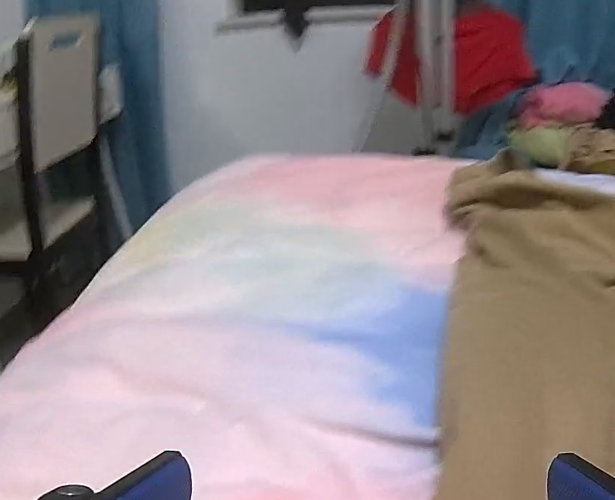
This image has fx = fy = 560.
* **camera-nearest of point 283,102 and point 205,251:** Point 205,251
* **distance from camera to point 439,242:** 49.7 cm
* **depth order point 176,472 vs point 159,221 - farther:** Point 159,221
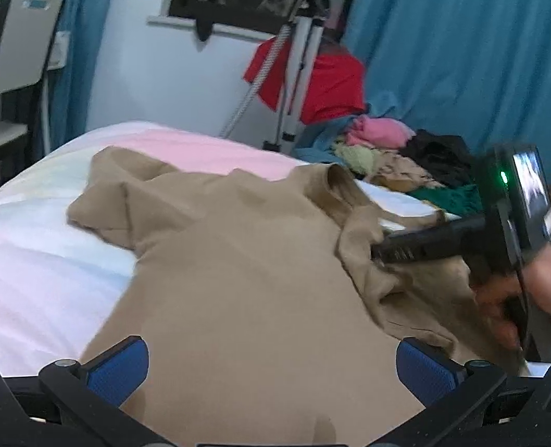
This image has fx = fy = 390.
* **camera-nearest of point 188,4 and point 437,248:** Point 437,248
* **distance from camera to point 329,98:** 123.2 cm
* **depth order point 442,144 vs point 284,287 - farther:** Point 442,144
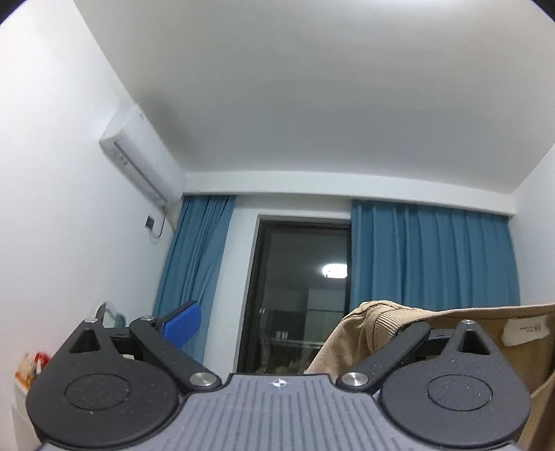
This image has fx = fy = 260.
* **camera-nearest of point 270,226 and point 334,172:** Point 334,172
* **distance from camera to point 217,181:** 204.0 cm
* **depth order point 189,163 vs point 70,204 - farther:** Point 189,163
